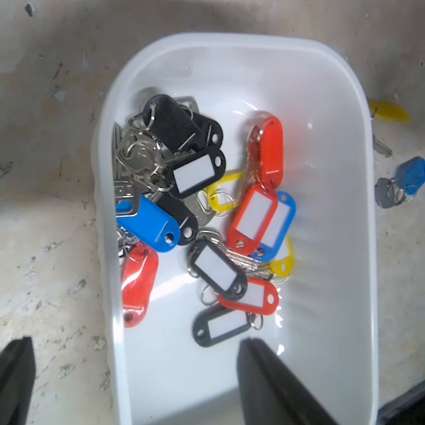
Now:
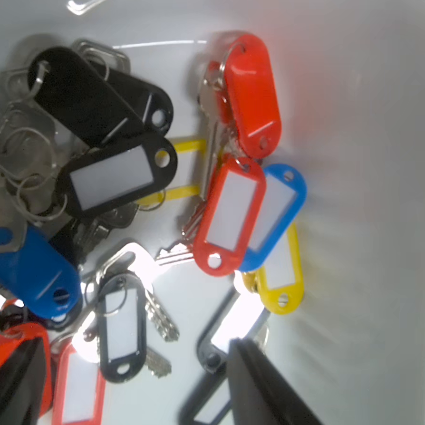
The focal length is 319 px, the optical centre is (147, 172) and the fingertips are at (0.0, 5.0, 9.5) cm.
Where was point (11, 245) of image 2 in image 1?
[130, 212]
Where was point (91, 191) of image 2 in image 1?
[183, 181]
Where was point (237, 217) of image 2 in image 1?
[257, 219]
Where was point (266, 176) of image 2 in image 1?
[276, 197]
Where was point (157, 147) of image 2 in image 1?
[216, 155]
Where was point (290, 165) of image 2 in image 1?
[287, 193]
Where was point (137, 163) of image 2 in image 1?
[206, 164]
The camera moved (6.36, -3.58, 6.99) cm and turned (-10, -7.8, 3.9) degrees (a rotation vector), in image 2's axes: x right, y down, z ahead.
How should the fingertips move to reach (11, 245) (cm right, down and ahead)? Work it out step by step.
Same point in image 1: (130, 212)
Lens distortion: small
With the camera's turn undone = (130, 212) rotated by (10, 7.8, -3.9) degrees = (174, 156)
Parallax in x = 174 - 11 = 163 px
Pixels from centre = 174 - 147 = 27 px
Depth = (focal length * move right - pixels from centre * move ahead) / parallax = (319 * 6.36 - 27 * 6.99) / 163 = (2028.84 - 188.73) / 163 = 1840.11 / 163 = 11.3 cm
Right of the camera ~ -4.8 cm
Down from the camera ~ 2.4 cm
From the fingertips = (right, down, depth) - fingertips = (-4.8, 2.4, 11.3) - (0.0, 5.0, 9.5) = (-4.8, -2.6, 1.8) cm
Would closing now pinch that exact spot? no
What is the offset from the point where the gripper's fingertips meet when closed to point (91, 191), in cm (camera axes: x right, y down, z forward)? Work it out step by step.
Same point in image 1: (183, 181)
Lens distortion: small
With the camera's turn undone = (183, 181) rotated by (10, 7.8, -3.9) degrees = (227, 120)
Parallax in x = 227 - 91 = 136 px
Pixels from centre = 227 - 147 = 80 px
Depth = (focal length * move right - pixels from centre * move ahead) / parallax = (319 * 6.36 - 80 * 6.99) / 136 = (2028.84 - 559.2) / 136 = 1469.64 / 136 = 10.8 cm
Right of the camera = (x - centre x) * depth / focal length = (91 - 147) * 10.8 / 319 = -1.9 cm
Down from the camera = (y - centre y) * depth / focal length = (191 - 172) * 10.8 / 319 = 0.6 cm
From the fingertips = (right, down, depth) - fingertips = (-1.9, 0.6, 10.8) - (0.0, 5.0, 9.5) = (-1.9, -4.4, 1.3) cm
Would closing now pinch that exact spot? no
